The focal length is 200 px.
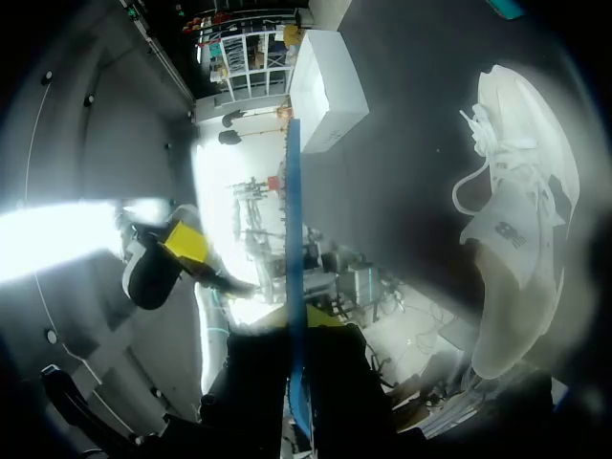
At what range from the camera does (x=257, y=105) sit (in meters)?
4.25

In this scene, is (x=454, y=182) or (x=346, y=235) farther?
(x=346, y=235)

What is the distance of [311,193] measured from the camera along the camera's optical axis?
1.17 meters

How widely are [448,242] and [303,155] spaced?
1019 millimetres

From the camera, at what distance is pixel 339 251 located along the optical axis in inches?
99.27

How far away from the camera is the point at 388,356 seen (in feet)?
6.28

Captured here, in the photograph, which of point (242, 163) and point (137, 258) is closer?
point (137, 258)

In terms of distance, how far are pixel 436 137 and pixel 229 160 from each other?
189.12 inches

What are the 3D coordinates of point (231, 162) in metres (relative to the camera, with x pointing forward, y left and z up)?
(4.381, 1.594, 1.642)

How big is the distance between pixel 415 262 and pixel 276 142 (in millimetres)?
4714

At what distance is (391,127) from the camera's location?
0.33 m

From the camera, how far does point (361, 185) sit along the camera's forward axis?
52.5 centimetres

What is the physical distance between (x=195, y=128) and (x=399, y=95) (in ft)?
17.64

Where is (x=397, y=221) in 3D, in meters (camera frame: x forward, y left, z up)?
(0.397, -0.209, 0.023)

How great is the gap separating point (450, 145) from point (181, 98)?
17.559 feet

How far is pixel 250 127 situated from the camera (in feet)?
14.27

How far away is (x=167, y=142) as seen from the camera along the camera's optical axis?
332.5 cm

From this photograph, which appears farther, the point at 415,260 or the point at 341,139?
the point at 341,139

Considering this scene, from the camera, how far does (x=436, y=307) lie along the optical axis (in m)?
1.15

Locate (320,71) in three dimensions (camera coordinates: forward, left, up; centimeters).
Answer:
(35.5, -4.9, 36.9)

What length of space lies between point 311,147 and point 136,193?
130.78 inches

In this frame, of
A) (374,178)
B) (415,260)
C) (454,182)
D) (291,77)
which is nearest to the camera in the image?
(454,182)

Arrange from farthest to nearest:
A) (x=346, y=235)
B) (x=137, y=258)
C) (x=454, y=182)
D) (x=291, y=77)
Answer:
(x=291, y=77), (x=346, y=235), (x=454, y=182), (x=137, y=258)
